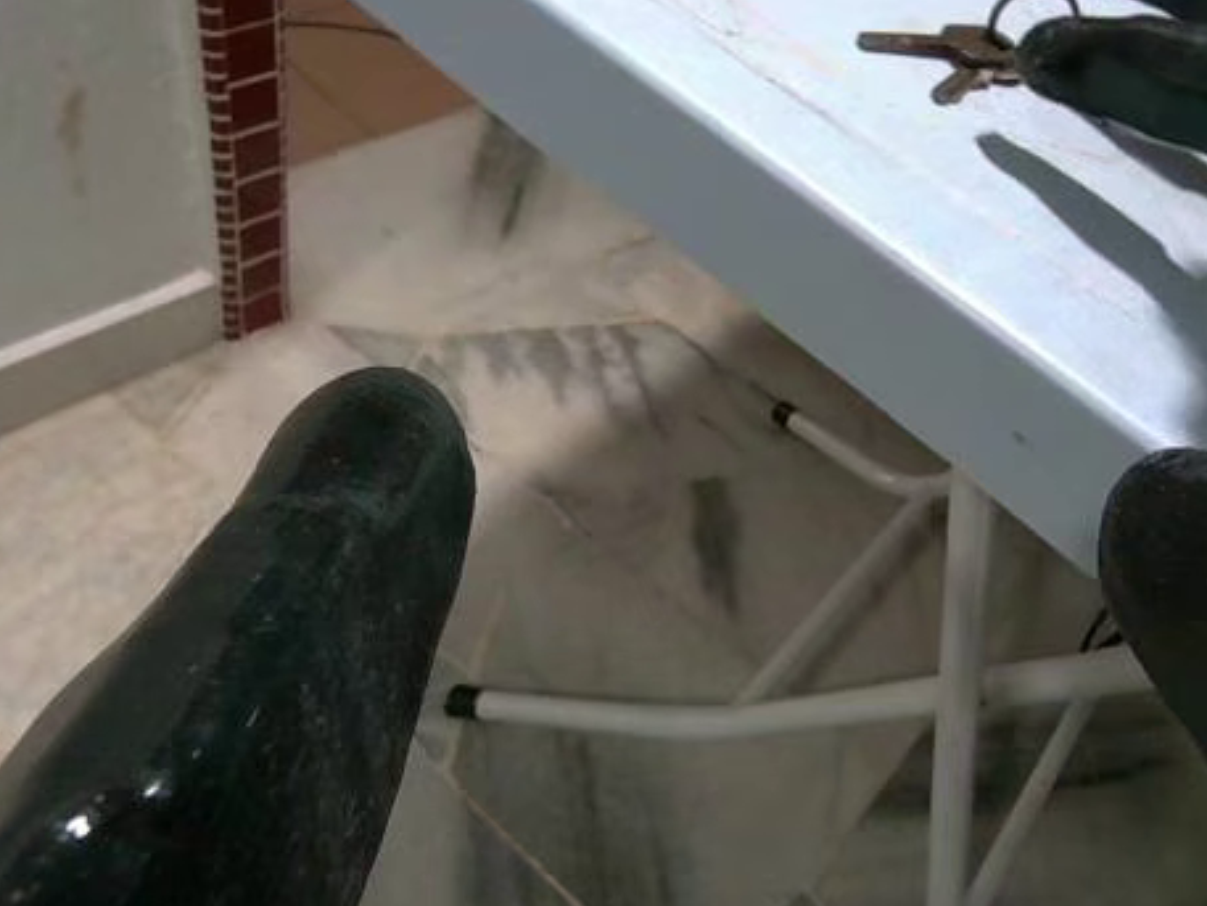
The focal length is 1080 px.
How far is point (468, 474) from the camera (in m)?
0.10
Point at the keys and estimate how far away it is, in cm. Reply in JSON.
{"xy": [949, 48], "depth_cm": 31.3}
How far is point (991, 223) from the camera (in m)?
0.27
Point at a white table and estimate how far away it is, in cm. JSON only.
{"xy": [748, 170], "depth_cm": 26.0}
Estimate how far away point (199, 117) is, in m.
0.89
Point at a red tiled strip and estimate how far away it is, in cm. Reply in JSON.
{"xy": [244, 91], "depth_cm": 88.2}
